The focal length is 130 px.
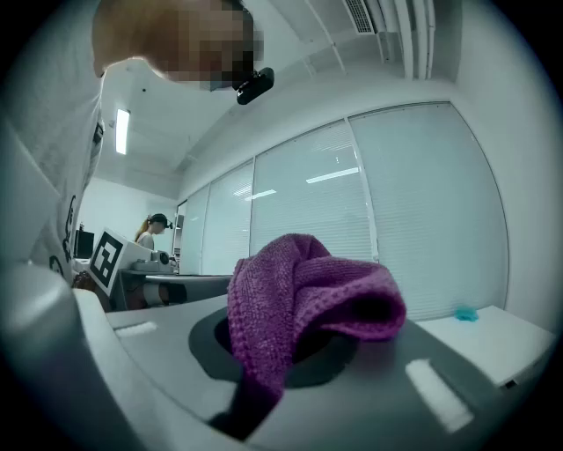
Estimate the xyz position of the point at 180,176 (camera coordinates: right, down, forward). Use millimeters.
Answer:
(-3350, -1562, 3774)

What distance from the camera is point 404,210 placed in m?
0.697

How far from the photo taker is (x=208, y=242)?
1988mm

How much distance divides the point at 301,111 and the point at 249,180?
3.526ft

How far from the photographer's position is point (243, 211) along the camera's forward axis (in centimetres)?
159.3

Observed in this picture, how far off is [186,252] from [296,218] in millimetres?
2624

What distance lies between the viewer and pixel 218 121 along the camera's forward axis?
6.862ft

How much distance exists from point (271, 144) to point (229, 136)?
133.6 centimetres

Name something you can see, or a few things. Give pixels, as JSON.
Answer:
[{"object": "purple knitted cloth", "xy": [298, 295]}]

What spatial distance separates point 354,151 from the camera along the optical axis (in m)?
0.947

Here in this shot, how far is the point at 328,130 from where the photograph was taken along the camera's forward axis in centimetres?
110.6

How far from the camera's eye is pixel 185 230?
2.761 meters

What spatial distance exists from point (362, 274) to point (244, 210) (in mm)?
1606

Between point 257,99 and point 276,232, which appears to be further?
point 257,99

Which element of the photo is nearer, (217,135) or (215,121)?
(215,121)

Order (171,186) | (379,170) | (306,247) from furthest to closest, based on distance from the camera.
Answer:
1. (171,186)
2. (379,170)
3. (306,247)

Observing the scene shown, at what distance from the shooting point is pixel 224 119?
6.807 ft

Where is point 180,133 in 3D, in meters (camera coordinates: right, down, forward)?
(-2.191, -1.976, 2.211)
